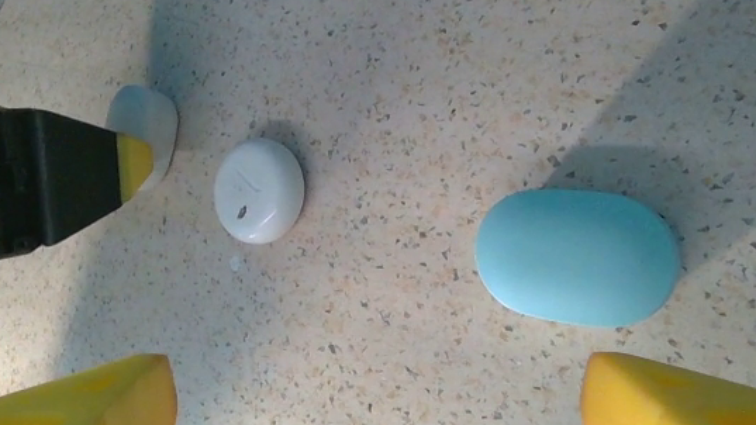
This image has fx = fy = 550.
For moving the round white case at <259, 190> to the light blue case at <579, 255>, state the direction in the image: up or down. Answer in JSON.
=> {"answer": "down"}
Identify the direction, left or right, in which the round white case at <259, 190> must move to be horizontally centred in the picture. Answer in JSON.
=> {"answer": "right"}
If the light blue case at <579, 255> stays put, does the round white case at <259, 190> need a nudge closer to the camera or farther from the camera to meet it? Answer in JSON.
=> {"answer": "closer"}
Toward which side of the frame must the light blue case at <579, 255> be moved to get to the round white case at <259, 190>? Say left or right. Answer in JSON.
=> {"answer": "left"}
